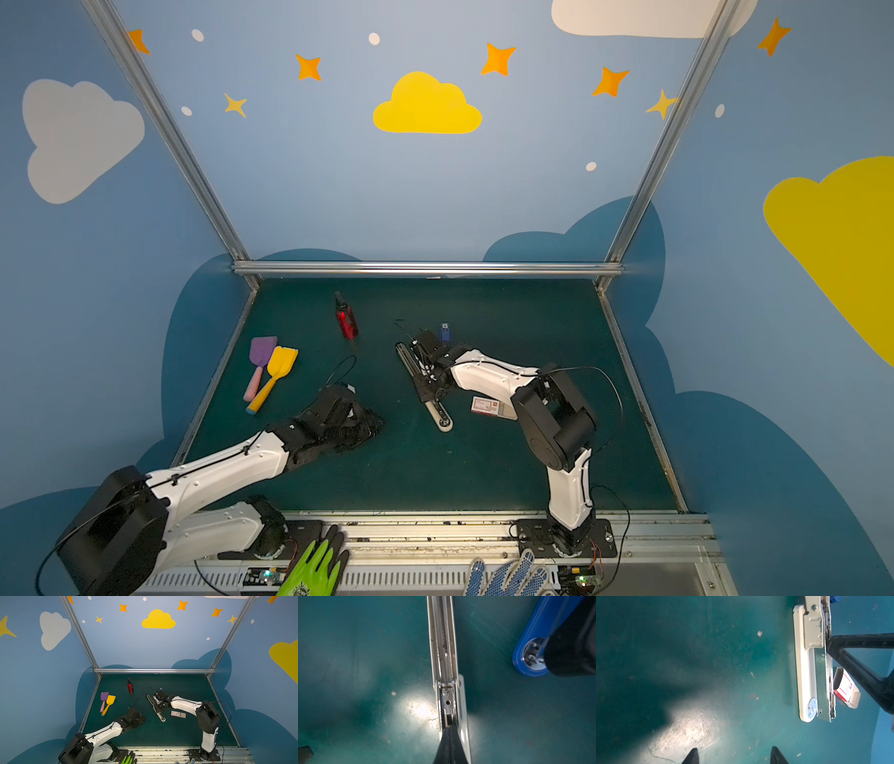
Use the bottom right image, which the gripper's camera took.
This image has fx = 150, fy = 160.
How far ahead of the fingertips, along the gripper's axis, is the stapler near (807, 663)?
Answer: 10.5cm
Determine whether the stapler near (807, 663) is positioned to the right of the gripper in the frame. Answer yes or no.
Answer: Yes
